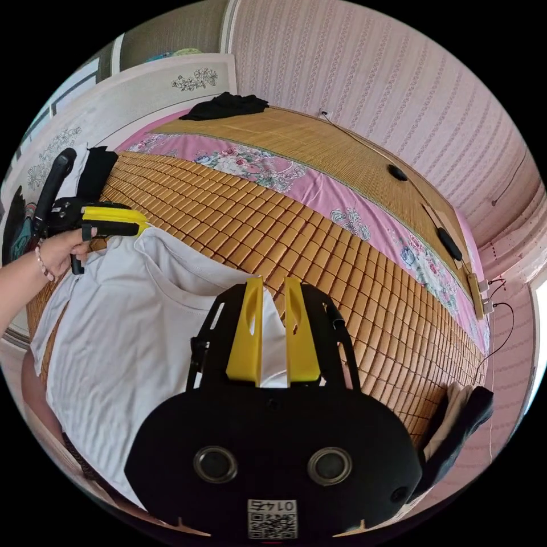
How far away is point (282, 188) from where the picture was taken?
13.95 inches

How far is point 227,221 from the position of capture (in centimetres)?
28.8

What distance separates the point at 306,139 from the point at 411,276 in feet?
2.206

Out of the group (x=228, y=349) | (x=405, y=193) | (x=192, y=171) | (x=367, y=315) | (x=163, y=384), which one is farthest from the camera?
(x=405, y=193)

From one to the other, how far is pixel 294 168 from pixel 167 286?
1.459 feet

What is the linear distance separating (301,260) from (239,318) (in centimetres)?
20.8

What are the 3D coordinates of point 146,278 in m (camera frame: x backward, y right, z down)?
(-0.216, -0.214, 0.002)

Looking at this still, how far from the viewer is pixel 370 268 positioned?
0.289 metres

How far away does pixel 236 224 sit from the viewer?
0.288 metres

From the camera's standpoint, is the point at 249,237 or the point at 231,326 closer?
the point at 231,326

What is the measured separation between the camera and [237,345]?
68mm

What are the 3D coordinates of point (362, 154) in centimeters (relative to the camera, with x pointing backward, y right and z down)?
(-58.2, 43.7, -60.8)

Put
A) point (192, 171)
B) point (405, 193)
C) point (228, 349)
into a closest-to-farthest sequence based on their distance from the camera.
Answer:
point (228, 349)
point (192, 171)
point (405, 193)

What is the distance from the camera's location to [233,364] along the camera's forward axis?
2.38 inches

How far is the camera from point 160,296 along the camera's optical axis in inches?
8.33

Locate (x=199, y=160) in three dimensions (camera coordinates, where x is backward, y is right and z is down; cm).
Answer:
(-38.0, -22.8, -35.5)

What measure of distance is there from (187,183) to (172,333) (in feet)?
1.149

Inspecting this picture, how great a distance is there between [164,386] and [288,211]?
37.9 centimetres

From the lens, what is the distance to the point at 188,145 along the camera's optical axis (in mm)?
433

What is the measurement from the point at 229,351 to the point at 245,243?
0.228 m

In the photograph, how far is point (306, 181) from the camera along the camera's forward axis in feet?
1.254

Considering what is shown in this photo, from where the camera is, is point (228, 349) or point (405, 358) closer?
point (228, 349)

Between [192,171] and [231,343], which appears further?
[192,171]
